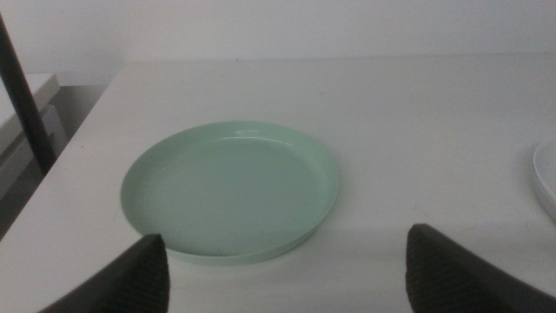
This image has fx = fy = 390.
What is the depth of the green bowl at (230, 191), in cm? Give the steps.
Real span ≈ 17.6 cm
Edges: (120, 193), (337, 193)
Apparent span = 337 - 120 = 217 px
Distance = focal length · real span / apparent span = 390 · 17.6 / 217 = 31.6 cm
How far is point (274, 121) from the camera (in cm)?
45.2
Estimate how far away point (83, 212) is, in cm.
32.7
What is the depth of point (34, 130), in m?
0.38
